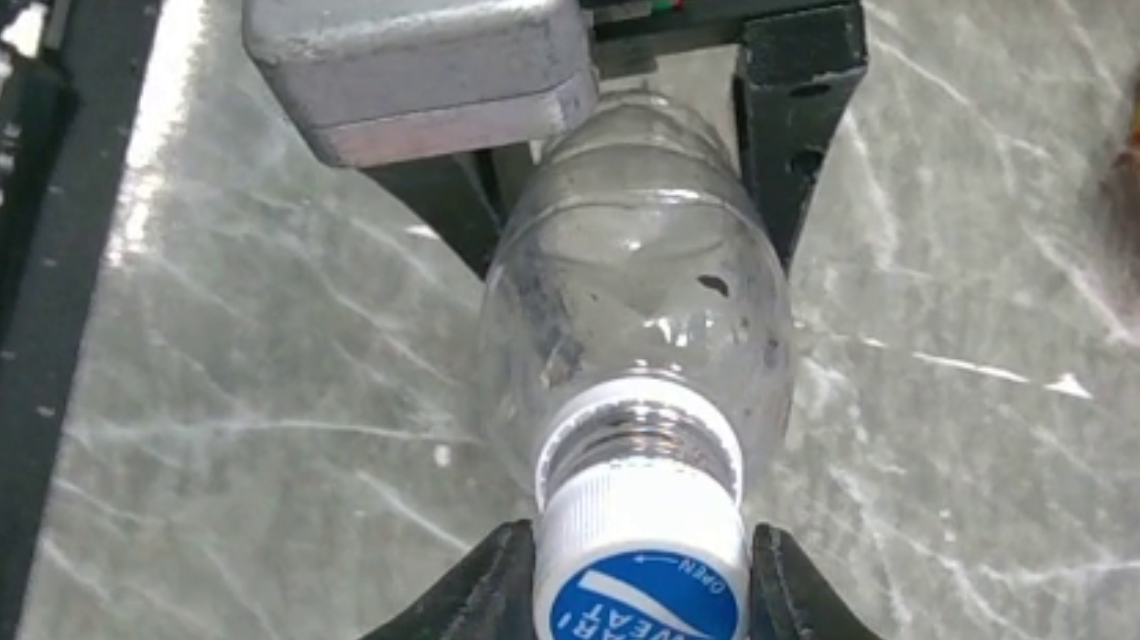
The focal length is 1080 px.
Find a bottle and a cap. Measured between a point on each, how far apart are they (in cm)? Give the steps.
Bottle: pixel (638, 322), depth ≈ 17.1 cm
Cap: pixel (644, 556), depth ≈ 13.1 cm
Gap across the image ≈ 3.2 cm
Depth gap = 17.1 - 13.1 = 4.0 cm
Distance = √(gap across the image² + depth gap²) = √(3.2² + 4.0²) = 5.1 cm
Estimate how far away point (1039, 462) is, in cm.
50.9
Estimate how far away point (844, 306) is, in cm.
47.9
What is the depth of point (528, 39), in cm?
13.3
